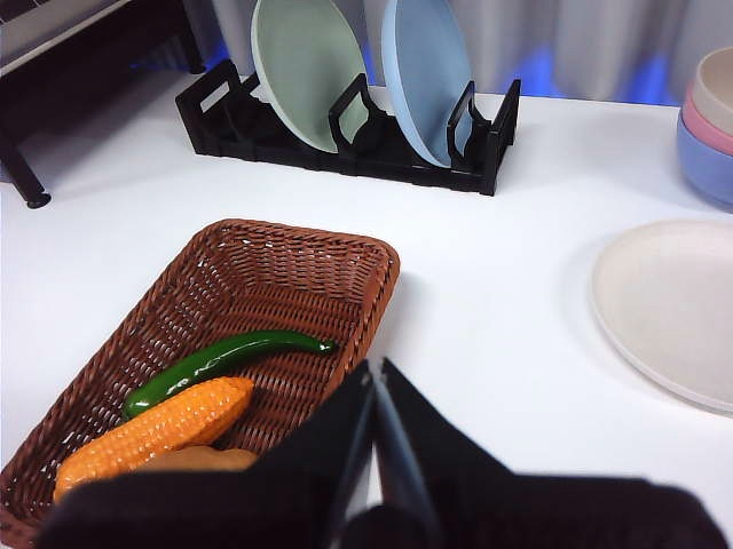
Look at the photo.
Measured from the camera, the farther of the white plate located at (670, 302) and the green plate located at (300, 63) is the green plate.
Of the green cucumber located at (223, 360) and the blue plate located at (426, 71), the more distant from the viewpoint is the blue plate.
Relative to the camera, the spot at pixel (127, 152) sits at a depth of 71.1 cm.
Between the green cucumber located at (223, 360) and the blue plate located at (426, 71), the distance is 38.7 cm.
The camera's distance to the black dish rack located at (345, 130) comes out to 65.1 cm.
